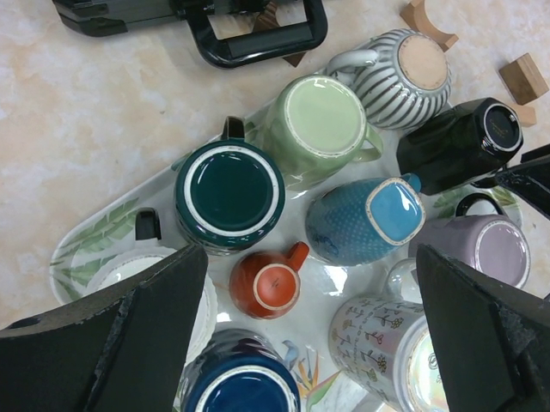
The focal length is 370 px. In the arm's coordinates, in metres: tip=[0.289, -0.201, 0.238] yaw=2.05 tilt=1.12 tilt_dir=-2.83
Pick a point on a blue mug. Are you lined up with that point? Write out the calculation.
Blue mug: pixel (365, 218)
Where the gripper would land if it went straight down: (241, 272)
Error right in the picture: about 0.086 m
Error up in the picture: about 0.041 m
Picture right, in the arm's axes = (cos(yaw), sin(yaw)) = (cos(2.05), sin(2.05)) = (-0.461, 0.887)
Picture up, in the arm's axes = (-sin(yaw), cos(yaw)) = (-0.887, -0.461)
Move = error right * picture right + error up * picture up = 0.086 * (-0.461, 0.887) + 0.041 * (-0.887, -0.461) = (-0.076, 0.057) m
Target = tip + move = (0.289, -0.201) + (-0.076, 0.057) = (0.213, -0.144) m
Distance to move = sqrt((-0.076)^2 + 0.057^2) = 0.095 m
Lined up (within 0.02 m)? 0.095 >= 0.02, so no
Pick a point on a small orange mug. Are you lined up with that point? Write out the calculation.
Small orange mug: pixel (264, 276)
Where the gripper would land if it went straight down: (241, 272)
Error right in the picture: about 0.016 m
Error up in the picture: about -0.004 m
Picture right, in the arm's axes = (cos(yaw), sin(yaw)) = (cos(2.05), sin(2.05)) = (-0.461, 0.887)
Picture up, in the arm's axes = (-sin(yaw), cos(yaw)) = (-0.887, -0.461)
Move = error right * picture right + error up * picture up = 0.016 * (-0.461, 0.887) + (-0.004) * (-0.887, -0.461) = (-0.004, 0.016) m
Target = tip + move = (0.289, -0.201) + (-0.004, 0.016) = (0.285, -0.185) m
Distance to move = sqrt((-0.004)^2 + 0.016^2) = 0.016 m
Lined up (within 0.02 m)? 0.016 < 0.02, so yes
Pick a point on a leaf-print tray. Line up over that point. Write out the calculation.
Leaf-print tray: pixel (101, 238)
Where the gripper would land if it went straight down: (241, 272)
Error right in the picture: about -0.117 m
Error up in the picture: about 0.029 m
Picture right, in the arm's axes = (cos(yaw), sin(yaw)) = (cos(2.05), sin(2.05)) = (-0.461, 0.887)
Picture up, in the arm's axes = (-sin(yaw), cos(yaw)) = (-0.887, -0.461)
Move = error right * picture right + error up * picture up = -0.117 * (-0.461, 0.887) + 0.029 * (-0.887, -0.461) = (0.028, -0.117) m
Target = tip + move = (0.289, -0.201) + (0.028, -0.117) = (0.317, -0.318) m
Distance to move = sqrt(0.028^2 + (-0.117)^2) = 0.120 m
Lined up already (within 0.02 m)? 0.120 >= 0.02, so no
